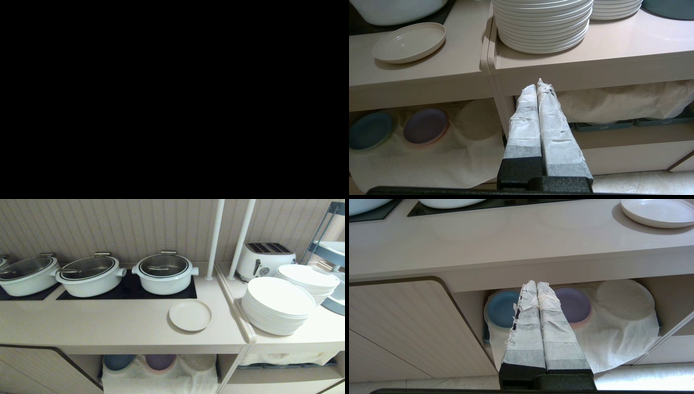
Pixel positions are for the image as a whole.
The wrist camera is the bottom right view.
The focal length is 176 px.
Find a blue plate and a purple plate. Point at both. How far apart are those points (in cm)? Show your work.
Blue plate: pixel (501, 309), depth ≈ 83.7 cm
Purple plate: pixel (574, 304), depth ≈ 81.7 cm
Gap across the image ≈ 34.3 cm
Depth gap = 83.7 − 81.7 = 2.0 cm
Total distance = √(gap across the image² + depth gap²) = √(34.3² + 2.0²) = 34.4 cm
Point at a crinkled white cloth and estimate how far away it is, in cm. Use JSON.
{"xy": [613, 342], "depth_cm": 75.8}
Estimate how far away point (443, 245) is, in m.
0.46
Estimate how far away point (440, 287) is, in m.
0.45
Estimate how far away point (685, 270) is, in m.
0.45
